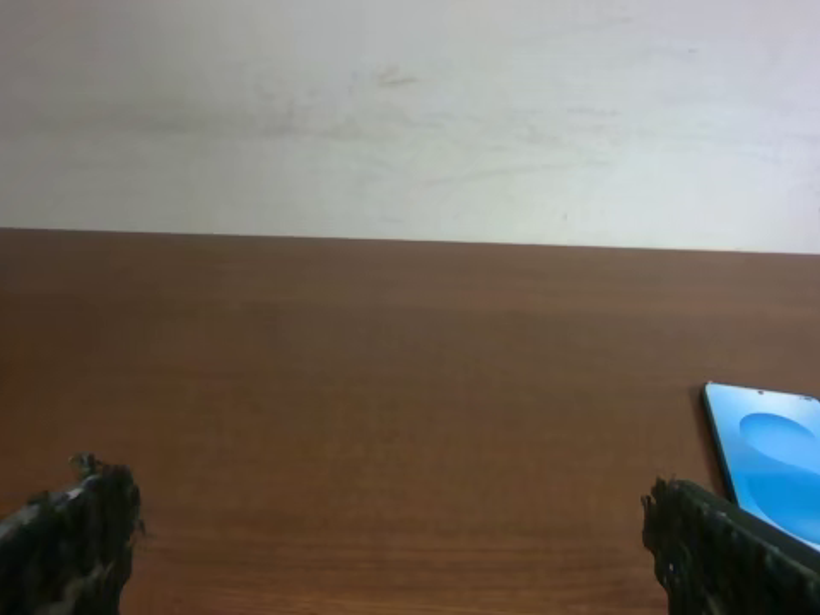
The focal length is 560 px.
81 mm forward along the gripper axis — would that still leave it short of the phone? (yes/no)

Yes

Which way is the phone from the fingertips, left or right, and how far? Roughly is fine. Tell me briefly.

Something like 226 mm right.

